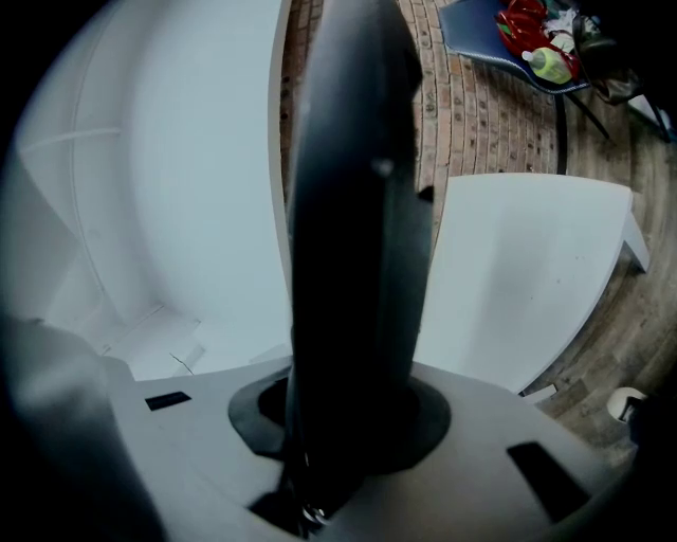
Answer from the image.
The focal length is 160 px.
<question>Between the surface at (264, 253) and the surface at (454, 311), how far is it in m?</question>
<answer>0.540 meters</answer>
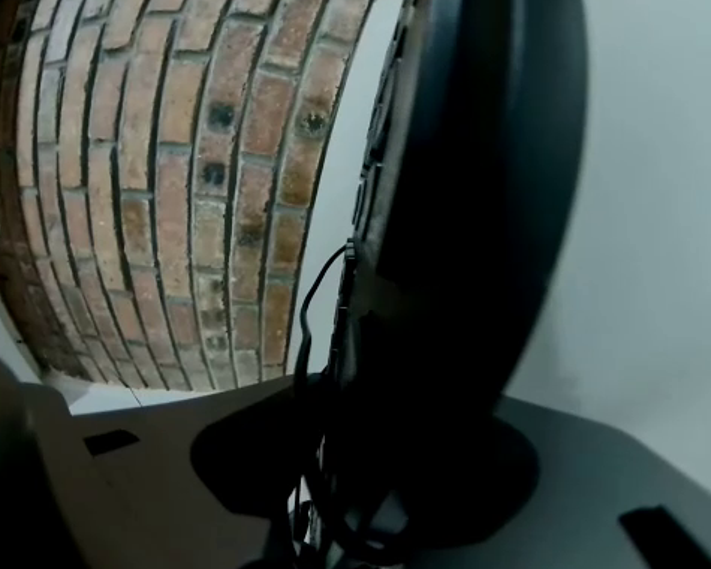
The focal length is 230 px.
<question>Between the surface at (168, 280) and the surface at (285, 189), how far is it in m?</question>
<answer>0.231 meters</answer>
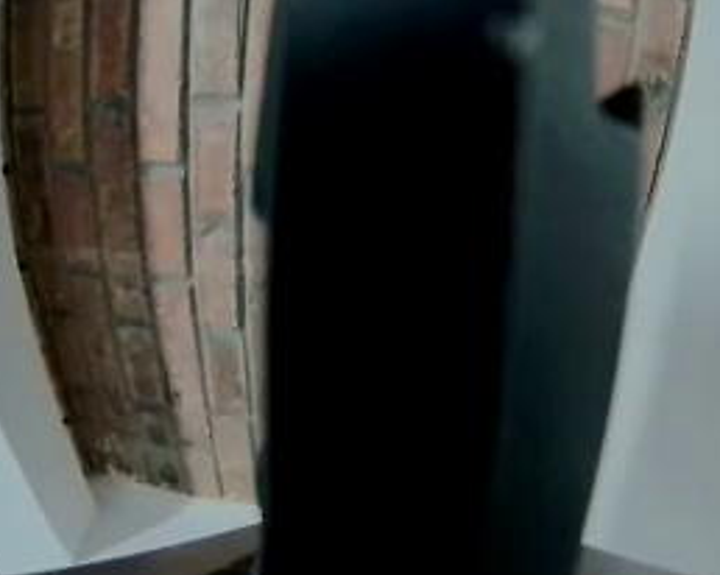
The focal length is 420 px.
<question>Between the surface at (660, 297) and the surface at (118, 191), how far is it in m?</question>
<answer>0.476 meters</answer>
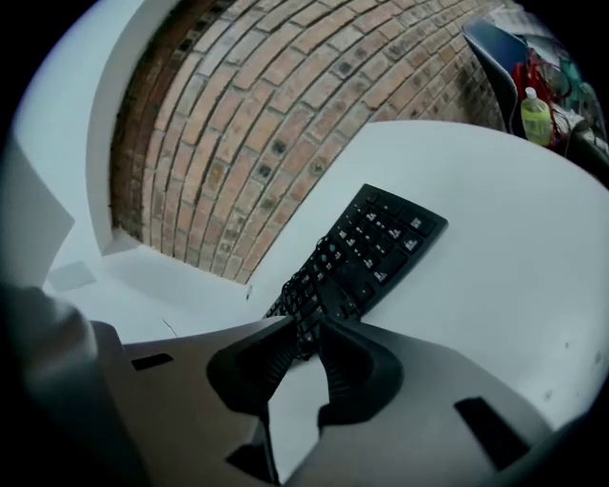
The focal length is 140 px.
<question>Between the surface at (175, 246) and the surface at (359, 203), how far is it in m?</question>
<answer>0.624 meters</answer>
